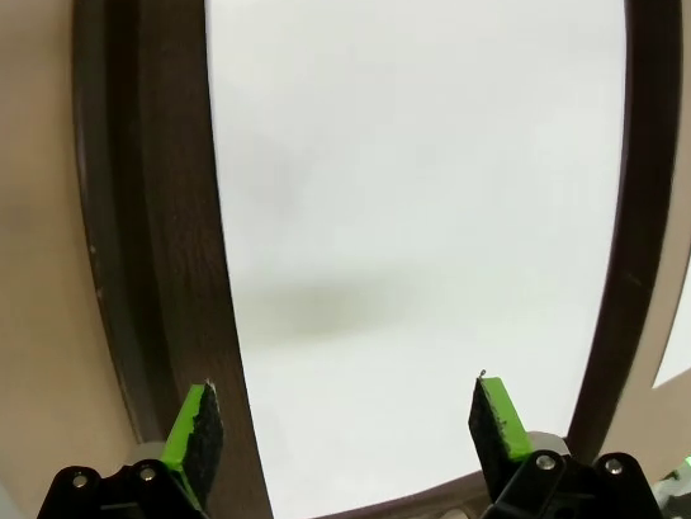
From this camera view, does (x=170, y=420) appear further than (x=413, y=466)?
No

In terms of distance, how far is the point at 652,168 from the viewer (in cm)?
21.8

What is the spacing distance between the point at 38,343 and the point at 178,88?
4.79 inches

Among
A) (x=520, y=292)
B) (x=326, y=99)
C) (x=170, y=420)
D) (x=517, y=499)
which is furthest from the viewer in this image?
(x=520, y=292)

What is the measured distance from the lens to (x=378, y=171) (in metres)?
0.184

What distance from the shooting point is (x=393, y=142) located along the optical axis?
0.181 metres

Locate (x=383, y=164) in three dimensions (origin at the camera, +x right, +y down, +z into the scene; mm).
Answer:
(16, -39, 183)

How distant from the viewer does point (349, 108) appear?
0.171 m

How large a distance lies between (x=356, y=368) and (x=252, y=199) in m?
0.096

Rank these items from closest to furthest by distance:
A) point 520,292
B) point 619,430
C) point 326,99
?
point 326,99, point 520,292, point 619,430

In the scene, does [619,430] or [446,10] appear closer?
[446,10]

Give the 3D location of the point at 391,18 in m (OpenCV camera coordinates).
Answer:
(0.018, -0.095, 0.163)

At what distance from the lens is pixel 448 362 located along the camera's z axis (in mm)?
231

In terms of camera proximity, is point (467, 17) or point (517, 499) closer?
point (517, 499)

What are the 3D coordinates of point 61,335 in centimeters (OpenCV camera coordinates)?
(-12.0, 3.2, 16.6)

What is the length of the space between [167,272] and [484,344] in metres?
0.164

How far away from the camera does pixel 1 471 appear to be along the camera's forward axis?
0.573ft

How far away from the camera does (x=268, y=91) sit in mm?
159

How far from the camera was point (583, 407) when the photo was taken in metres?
0.284

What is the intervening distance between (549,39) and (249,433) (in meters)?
0.239

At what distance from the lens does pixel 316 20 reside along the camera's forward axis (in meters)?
0.155

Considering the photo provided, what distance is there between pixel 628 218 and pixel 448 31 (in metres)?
0.159

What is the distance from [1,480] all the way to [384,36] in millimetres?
289
